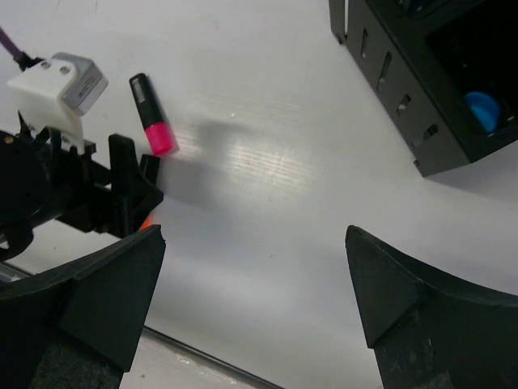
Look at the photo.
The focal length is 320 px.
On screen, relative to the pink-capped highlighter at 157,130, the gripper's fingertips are lower.
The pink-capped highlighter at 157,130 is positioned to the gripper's left.
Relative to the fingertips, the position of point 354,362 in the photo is lower.
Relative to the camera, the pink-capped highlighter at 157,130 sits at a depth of 379 mm.
